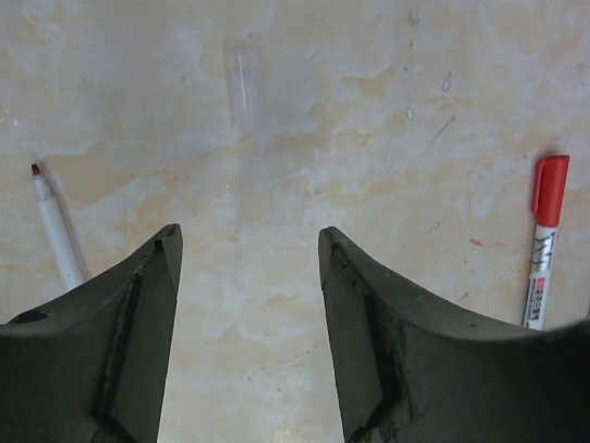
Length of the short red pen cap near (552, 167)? 0.041 m
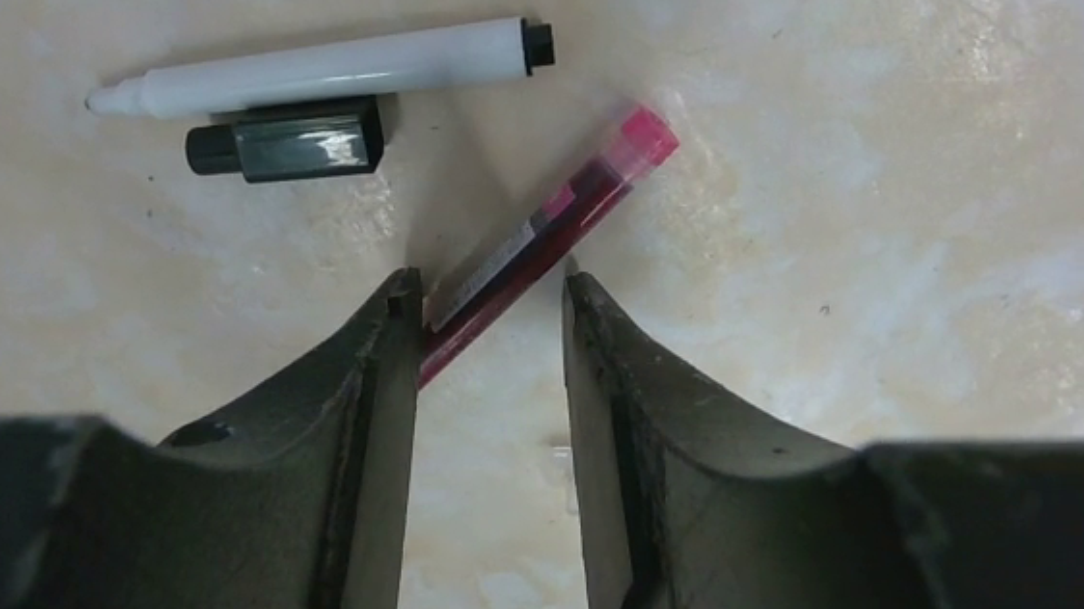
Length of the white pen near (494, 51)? 0.084 m
